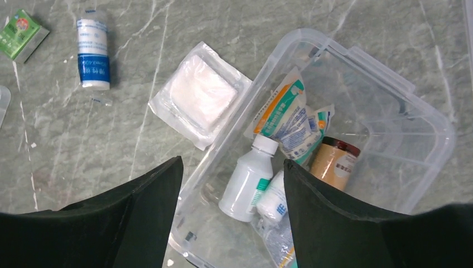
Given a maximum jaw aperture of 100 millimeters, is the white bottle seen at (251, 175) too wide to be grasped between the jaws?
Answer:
No.
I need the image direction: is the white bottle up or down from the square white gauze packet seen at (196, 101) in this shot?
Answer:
Down.
